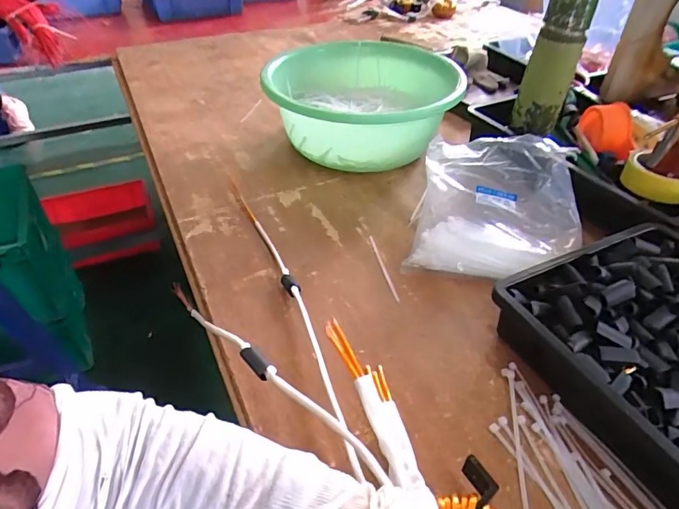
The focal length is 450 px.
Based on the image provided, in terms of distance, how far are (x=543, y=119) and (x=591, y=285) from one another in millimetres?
349

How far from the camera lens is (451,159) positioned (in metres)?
0.636

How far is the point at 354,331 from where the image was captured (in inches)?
18.76

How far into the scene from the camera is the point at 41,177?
7.013 feet

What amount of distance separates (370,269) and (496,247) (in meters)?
0.153

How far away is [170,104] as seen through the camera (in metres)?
0.888

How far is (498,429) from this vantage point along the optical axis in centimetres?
39.1

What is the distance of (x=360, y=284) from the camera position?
0.524m

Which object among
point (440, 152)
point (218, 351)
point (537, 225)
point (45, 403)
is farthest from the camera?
point (440, 152)

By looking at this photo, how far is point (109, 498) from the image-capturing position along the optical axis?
26.3 cm

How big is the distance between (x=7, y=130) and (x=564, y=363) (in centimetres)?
265.2

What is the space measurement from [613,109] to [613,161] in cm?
9.1

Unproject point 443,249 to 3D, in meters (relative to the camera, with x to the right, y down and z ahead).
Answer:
(0.126, -0.005, 0.549)

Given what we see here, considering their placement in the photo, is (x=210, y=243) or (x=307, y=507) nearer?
(x=307, y=507)

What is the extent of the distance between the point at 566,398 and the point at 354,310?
8.63 inches

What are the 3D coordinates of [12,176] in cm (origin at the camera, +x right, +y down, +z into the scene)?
(-85.4, -20.4, 118.9)

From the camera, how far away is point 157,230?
152.0 cm

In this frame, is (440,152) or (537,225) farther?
(440,152)

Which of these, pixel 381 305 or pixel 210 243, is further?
pixel 210 243

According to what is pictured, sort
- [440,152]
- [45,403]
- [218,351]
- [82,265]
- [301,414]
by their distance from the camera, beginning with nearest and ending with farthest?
[45,403], [301,414], [218,351], [440,152], [82,265]

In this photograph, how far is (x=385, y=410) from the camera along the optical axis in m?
0.373

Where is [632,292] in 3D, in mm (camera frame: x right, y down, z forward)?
(279, 36, 429)

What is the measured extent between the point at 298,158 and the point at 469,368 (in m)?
0.447
